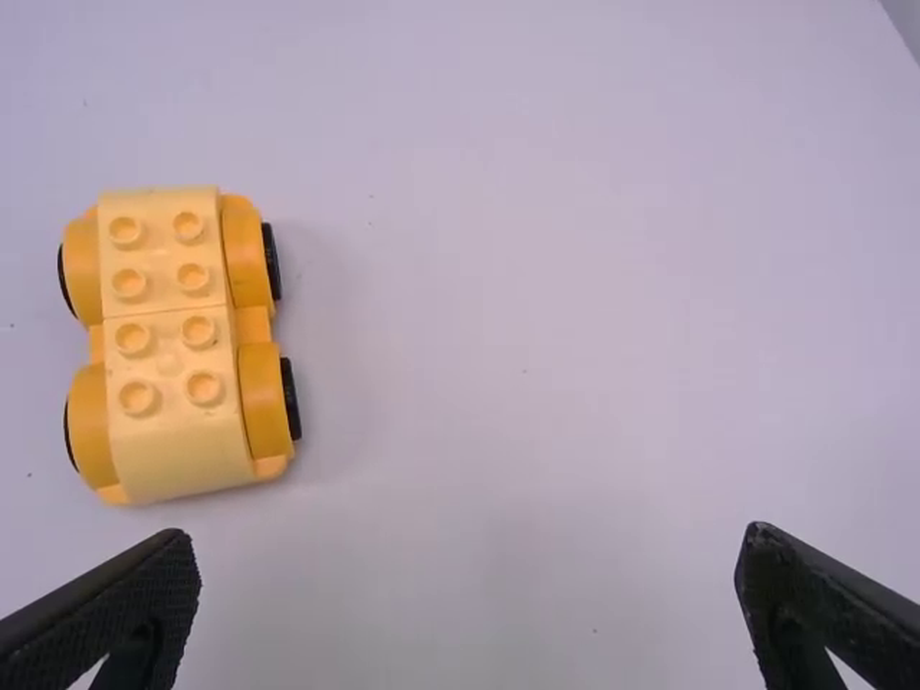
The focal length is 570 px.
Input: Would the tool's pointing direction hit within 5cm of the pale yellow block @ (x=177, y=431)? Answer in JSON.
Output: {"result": false}
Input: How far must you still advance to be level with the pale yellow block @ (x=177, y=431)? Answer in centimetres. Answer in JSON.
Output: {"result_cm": 5.1}
